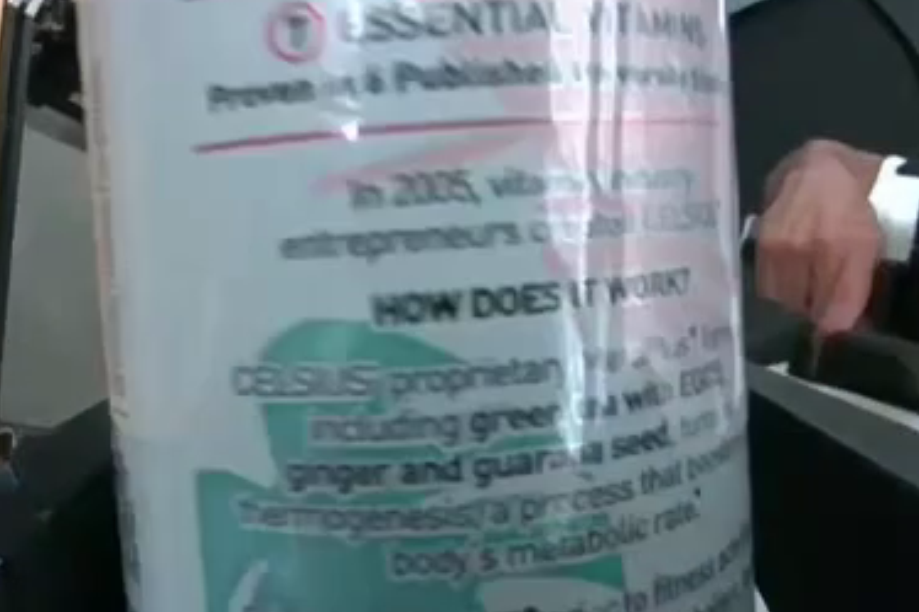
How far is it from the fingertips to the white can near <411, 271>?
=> About 5.3 centimeters.
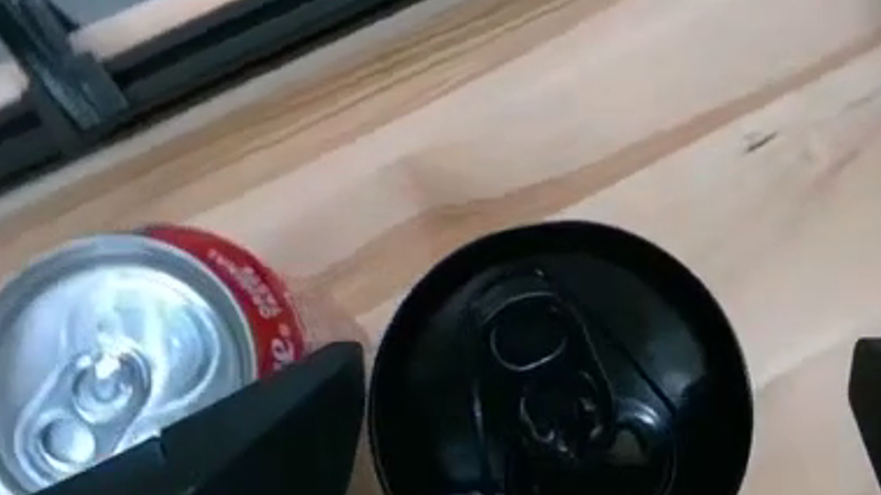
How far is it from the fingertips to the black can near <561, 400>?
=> About 1.2 centimeters.
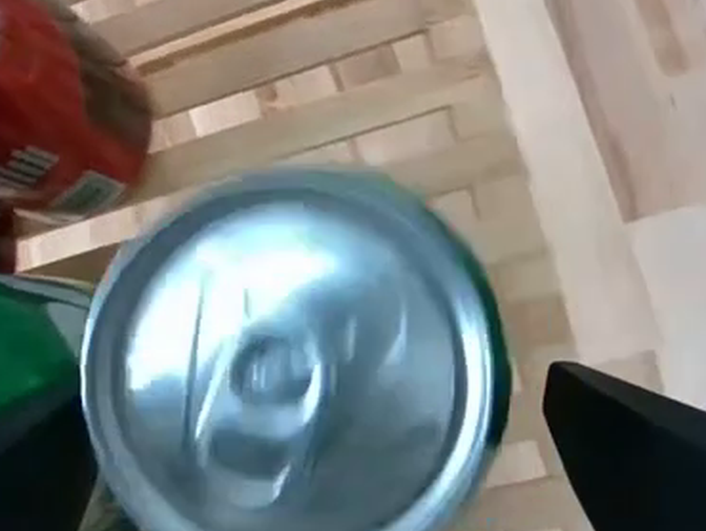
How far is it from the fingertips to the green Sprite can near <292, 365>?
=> About 3.1 centimeters.
